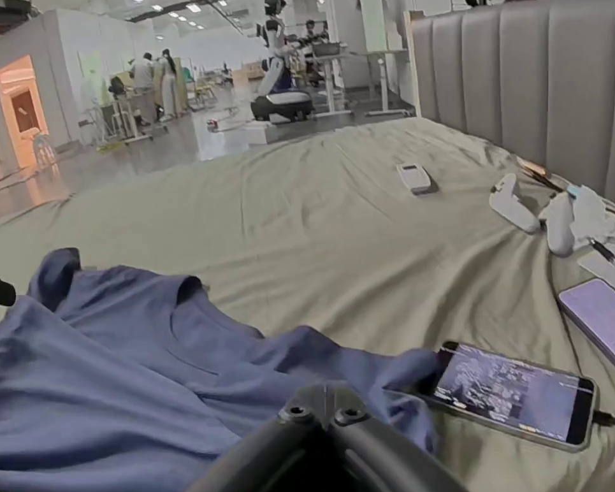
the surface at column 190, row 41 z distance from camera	21 feet
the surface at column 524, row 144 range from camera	2 feet
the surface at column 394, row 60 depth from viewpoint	13 feet
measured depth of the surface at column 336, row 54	12 feet
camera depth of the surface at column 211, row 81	22 feet
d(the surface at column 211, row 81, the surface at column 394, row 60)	14 feet
